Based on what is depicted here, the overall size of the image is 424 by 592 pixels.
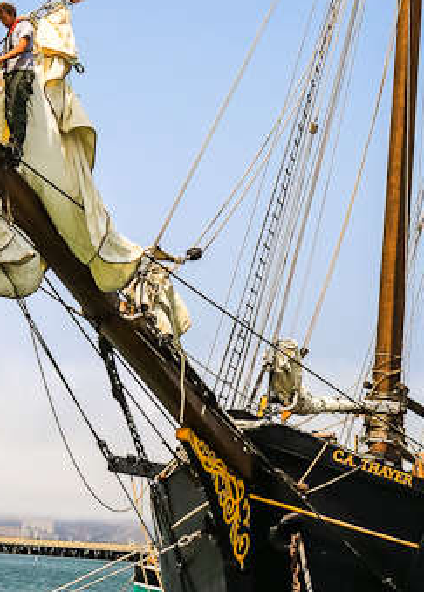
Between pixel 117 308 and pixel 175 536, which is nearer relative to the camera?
pixel 117 308

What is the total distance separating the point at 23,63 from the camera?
12.5m

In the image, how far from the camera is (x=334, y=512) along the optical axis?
627 inches

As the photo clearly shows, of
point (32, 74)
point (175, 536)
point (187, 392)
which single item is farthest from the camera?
point (175, 536)

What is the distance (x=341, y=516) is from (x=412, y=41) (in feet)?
27.5

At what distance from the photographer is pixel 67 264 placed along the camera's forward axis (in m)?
13.7

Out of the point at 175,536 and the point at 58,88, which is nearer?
the point at 58,88

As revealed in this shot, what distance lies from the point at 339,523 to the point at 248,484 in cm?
136

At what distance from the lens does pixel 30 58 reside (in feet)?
41.1

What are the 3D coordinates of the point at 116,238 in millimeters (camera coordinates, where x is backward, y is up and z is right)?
(-13763, 644, -1059)

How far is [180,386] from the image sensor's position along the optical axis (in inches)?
596

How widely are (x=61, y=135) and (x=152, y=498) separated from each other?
25.1 ft

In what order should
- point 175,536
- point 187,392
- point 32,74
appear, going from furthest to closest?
1. point 175,536
2. point 187,392
3. point 32,74

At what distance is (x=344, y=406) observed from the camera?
17.8m

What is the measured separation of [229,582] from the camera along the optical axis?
1569 centimetres

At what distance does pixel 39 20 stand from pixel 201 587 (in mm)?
8047

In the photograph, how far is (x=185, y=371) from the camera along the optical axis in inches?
603

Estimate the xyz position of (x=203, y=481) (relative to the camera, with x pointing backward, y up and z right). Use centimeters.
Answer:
(-1581, -228, -10)

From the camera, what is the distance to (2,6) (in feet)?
41.4

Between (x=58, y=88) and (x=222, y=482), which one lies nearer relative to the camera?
(x=58, y=88)

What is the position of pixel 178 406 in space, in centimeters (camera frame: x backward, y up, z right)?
(-1521, -131, -39)

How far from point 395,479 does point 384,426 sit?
1938 mm

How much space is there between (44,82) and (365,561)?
24.5 ft
